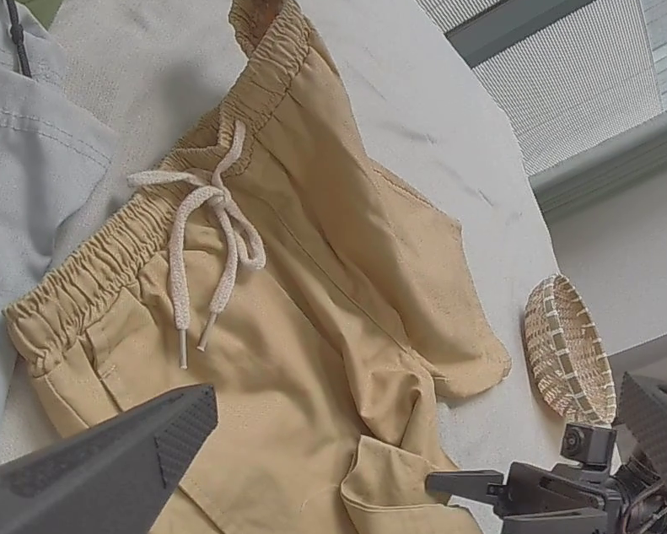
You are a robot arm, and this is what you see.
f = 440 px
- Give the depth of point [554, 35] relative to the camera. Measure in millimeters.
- about 1258 mm
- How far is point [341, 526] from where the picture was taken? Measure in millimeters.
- about 277 mm
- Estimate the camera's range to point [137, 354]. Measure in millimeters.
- about 211 mm
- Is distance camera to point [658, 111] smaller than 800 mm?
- no
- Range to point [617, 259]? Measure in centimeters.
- about 180.8 cm
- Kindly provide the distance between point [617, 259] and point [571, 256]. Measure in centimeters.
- about 23.2 cm
